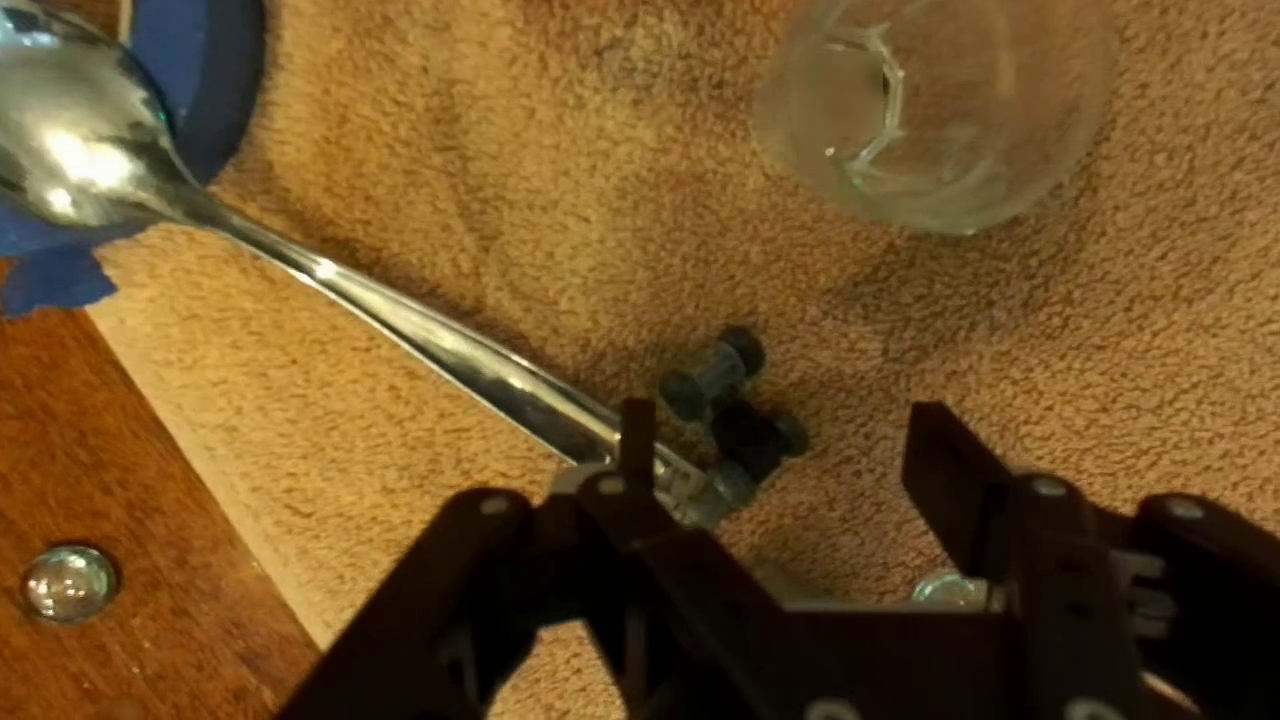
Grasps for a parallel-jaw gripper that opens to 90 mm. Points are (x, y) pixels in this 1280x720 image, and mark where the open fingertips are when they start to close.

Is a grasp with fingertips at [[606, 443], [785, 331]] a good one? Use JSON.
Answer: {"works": true}

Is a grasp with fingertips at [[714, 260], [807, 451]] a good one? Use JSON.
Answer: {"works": false, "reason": "slips"}

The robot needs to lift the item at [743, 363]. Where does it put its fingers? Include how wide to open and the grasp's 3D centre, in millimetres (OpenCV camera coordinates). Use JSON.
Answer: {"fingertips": [[676, 324], [763, 512]], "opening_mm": 55, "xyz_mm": [19, 15, 185]}

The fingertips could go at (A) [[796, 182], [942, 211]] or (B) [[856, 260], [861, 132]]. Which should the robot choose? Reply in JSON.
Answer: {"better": "B", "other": "too_narrow"}

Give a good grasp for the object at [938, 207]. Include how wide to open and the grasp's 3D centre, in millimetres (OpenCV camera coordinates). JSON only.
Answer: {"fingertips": [[857, 273], [883, 116]], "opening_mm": 32, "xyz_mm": [47, -35, 154]}

